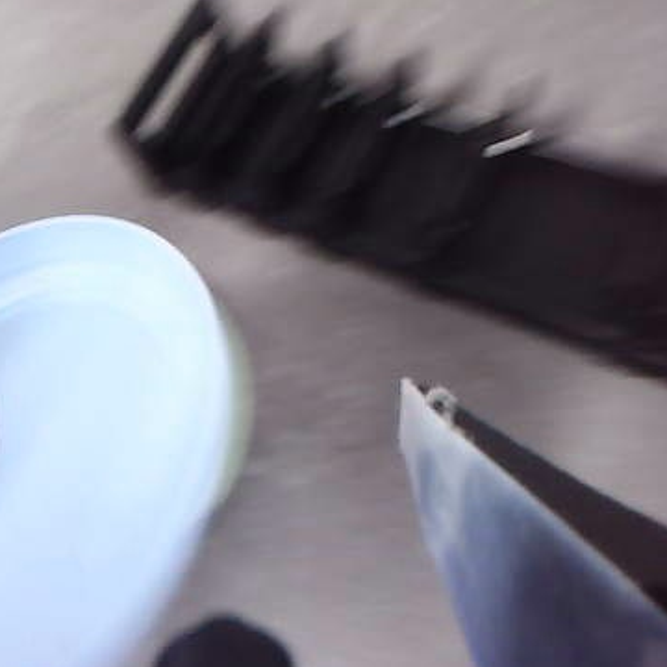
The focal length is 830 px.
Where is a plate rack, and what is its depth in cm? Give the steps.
Location: (441, 212)
Edges: (442, 297), (512, 114)
Size in pixels = √((512 − 442)² + (297 − 114)²) = 196 px
Actual size ≈ 12.2 cm
Distance from the camera = focal length × actual size ÷ size in pixels = 830 × 12.2 ÷ 196 = 51.7 cm
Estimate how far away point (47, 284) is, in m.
0.460
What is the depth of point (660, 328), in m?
0.435
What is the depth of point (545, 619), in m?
0.093
